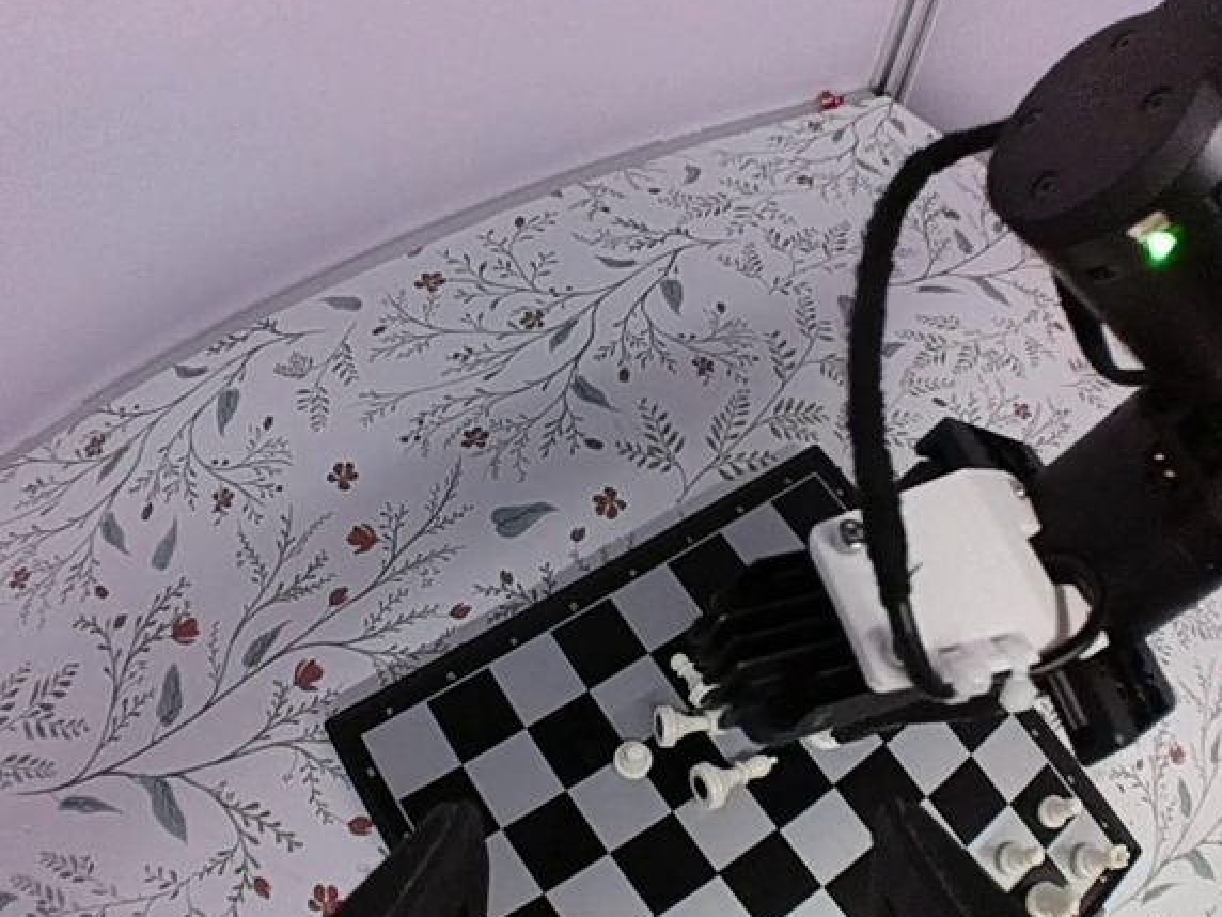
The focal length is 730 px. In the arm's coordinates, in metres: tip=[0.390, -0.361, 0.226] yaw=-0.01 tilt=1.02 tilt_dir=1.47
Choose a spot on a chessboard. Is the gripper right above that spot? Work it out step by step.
Chessboard: at (629, 890)
Where the gripper would land: (609, 870)
Offset right in the picture ≈ 0.008 m
Offset up in the picture ≈ -0.008 m
Picture right, in the arm's axes = (cos(yaw), sin(yaw)) = (cos(-0.01), sin(-0.01)) = (1.000, -0.010)
Picture up, in the arm's axes = (-sin(yaw), cos(yaw)) = (0.010, 1.000)
Move = offset right × picture right + offset up × picture up = 0.008 × (1.000, -0.010) + (-0.008) × (0.010, 1.000) = (0.008, -0.008) m
Target = tip + move = (0.390, -0.361) + (0.008, -0.008) = (0.398, -0.369) m
Distance to move = √(0.008² + (-0.008)²) = 0.011 m
Lined up (within 0.02 m)? 0.011 < 0.02, so yes
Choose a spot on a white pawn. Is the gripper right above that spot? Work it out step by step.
White pawn: at (710, 781)
Where the gripper would land: (609, 870)
Offset right in the picture ≈ 0.039 m
Offset up in the picture ≈ 0.036 m
Picture right, in the arm's axes = (cos(yaw), sin(yaw)) = (cos(-0.01), sin(-0.01)) = (1.000, -0.010)
Picture up, in the arm's axes = (-sin(yaw), cos(yaw)) = (0.010, 1.000)
Move = offset right × picture right + offset up × picture up = 0.039 × (1.000, -0.010) + 0.036 × (0.010, 1.000) = (0.039, 0.036) m
Target = tip + move = (0.390, -0.361) + (0.039, 0.036) = (0.429, -0.325) m
Distance to move = √(0.039² + 0.036²) = 0.053 m
Lined up (within 0.02 m)? 0.053 ≥ 0.02, so no
